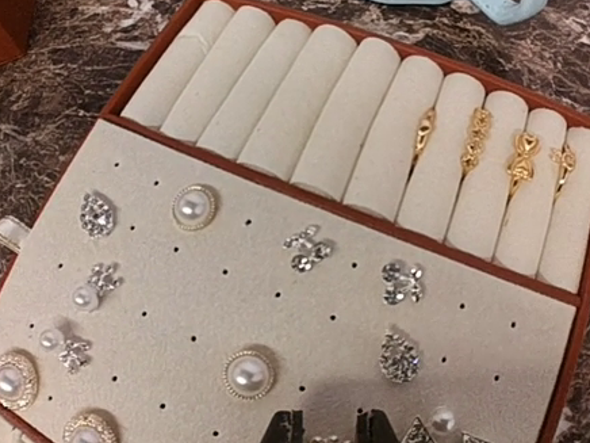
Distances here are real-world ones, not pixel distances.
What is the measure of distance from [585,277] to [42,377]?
0.149 metres

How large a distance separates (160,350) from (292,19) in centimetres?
11.3

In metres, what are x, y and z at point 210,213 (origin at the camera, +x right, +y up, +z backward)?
(-0.022, 0.002, -0.120)

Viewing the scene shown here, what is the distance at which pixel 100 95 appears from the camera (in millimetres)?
167

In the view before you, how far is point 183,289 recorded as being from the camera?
11.4 cm

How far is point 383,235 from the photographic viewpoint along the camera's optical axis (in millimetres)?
116

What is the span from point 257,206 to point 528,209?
0.244 feet

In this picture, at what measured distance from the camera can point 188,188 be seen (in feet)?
0.402

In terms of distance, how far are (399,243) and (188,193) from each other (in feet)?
0.186

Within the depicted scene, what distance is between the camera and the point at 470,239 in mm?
115

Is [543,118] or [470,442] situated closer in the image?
[470,442]

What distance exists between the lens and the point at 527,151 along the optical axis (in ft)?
0.398

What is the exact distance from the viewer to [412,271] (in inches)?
4.41

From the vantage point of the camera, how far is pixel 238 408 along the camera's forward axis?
0.103 metres

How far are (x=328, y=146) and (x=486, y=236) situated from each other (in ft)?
0.162

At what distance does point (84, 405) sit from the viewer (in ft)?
0.340

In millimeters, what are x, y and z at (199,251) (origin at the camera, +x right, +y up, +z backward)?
(-24, -8, -117)

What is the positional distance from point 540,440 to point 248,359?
0.248ft

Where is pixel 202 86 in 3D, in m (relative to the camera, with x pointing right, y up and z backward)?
(-0.029, 0.042, -0.139)

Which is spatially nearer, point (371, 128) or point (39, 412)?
point (39, 412)

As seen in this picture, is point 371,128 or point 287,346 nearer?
point 287,346
